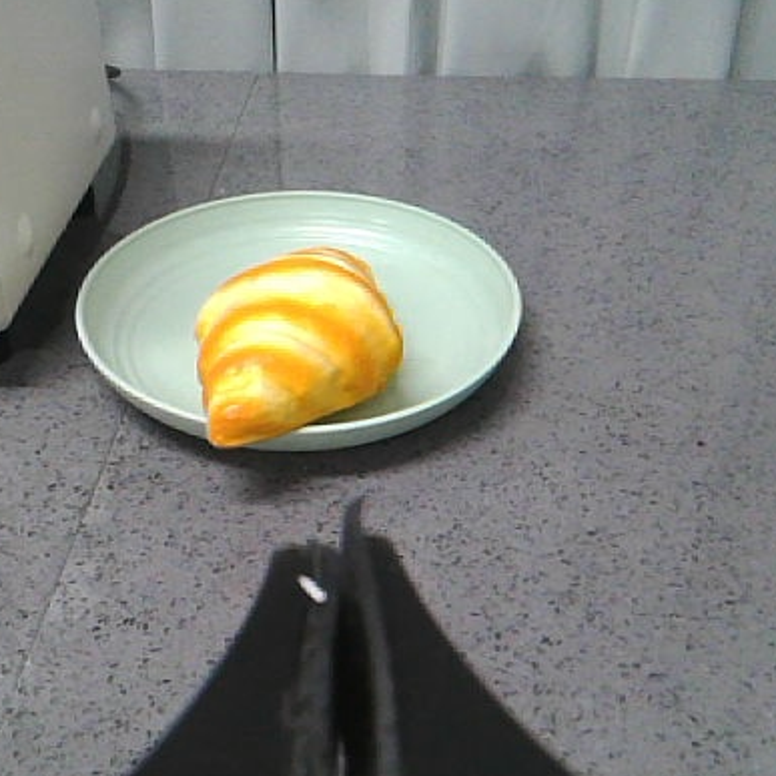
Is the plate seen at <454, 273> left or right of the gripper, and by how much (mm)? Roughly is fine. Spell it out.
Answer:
right sixty-one millimetres
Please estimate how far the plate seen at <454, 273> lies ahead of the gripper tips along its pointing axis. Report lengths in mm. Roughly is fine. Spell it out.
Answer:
three hundred sixty-two millimetres
